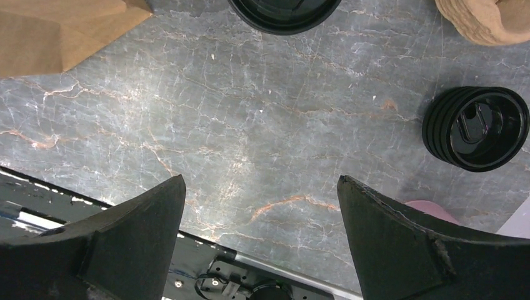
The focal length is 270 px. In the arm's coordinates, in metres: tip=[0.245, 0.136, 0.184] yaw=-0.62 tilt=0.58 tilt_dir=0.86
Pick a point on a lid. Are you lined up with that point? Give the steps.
Lid: pixel (279, 17)
Spot straight below the gripper: (253, 119)
Error right in the image ≈ 0.015 m
Error up in the image ≈ 0.091 m
Image right, in the arm's axes = (cos(yaw), sin(yaw)) = (cos(-0.62), sin(-0.62)) = (0.814, -0.581)
Image up, in the arm's axes = (-sin(yaw), cos(yaw)) = (0.581, 0.814)
Move = error right * image right + error up * image up = 0.015 * (0.814, -0.581) + 0.091 * (0.581, 0.814) = (0.065, 0.065) m
New position = tip + move = (0.245, 0.136) + (0.065, 0.065) = (0.310, 0.201) m
Distance to move = sqrt(0.065^2 + 0.065^2) = 0.092 m
Lined up (within 0.02 m)? 0.092 >= 0.02, so no
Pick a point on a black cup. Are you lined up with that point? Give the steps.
Black cup: pixel (475, 126)
Spot straight below the gripper: (253, 119)
Error right in the image ≈ 0.243 m
Error up in the image ≈ -0.002 m
Image right, in the arm's axes = (cos(yaw), sin(yaw)) = (cos(-0.62), sin(-0.62)) = (0.814, -0.581)
Image up, in the arm's axes = (-sin(yaw), cos(yaw)) = (0.581, 0.814)
Move = error right * image right + error up * image up = 0.243 * (0.814, -0.581) + (-0.002) * (0.581, 0.814) = (0.197, -0.143) m
New position = tip + move = (0.245, 0.136) + (0.197, -0.143) = (0.442, -0.007) m
Distance to move = sqrt(0.197^2 + (-0.143)^2) = 0.243 m
Lined up (within 0.02 m)? 0.243 >= 0.02, so no
